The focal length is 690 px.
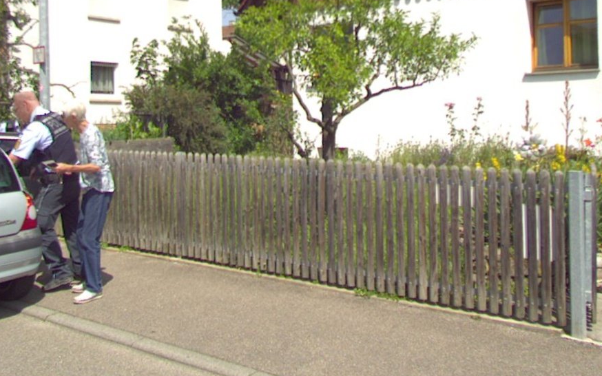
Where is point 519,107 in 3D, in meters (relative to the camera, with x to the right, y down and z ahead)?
(3.91, -1.42, 12.57)

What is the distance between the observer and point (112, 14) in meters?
23.8

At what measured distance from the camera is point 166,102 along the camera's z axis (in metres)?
13.9

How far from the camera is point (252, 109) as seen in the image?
1561 centimetres

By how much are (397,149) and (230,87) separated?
4489 millimetres

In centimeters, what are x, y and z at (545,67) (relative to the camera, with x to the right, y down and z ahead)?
(437, -213, 1248)

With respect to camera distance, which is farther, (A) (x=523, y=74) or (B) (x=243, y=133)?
(B) (x=243, y=133)

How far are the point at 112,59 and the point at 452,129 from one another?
570 inches

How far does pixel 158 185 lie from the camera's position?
684 centimetres

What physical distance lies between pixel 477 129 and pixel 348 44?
633 cm

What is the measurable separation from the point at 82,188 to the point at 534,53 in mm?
9469

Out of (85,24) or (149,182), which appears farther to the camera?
(85,24)

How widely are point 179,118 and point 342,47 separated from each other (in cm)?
798

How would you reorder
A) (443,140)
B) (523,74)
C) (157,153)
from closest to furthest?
(157,153), (523,74), (443,140)

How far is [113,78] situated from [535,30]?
1584cm

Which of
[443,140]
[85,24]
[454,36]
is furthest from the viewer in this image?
[85,24]

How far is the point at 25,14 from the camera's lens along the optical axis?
11504 mm

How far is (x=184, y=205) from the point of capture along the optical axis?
8.09 metres

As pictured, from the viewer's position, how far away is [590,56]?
12257mm

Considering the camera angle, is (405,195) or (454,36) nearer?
(405,195)

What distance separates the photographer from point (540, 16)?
12659mm

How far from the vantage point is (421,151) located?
12.1 metres

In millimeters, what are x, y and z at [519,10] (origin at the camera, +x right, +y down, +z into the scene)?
(3923, -3118, 12380)
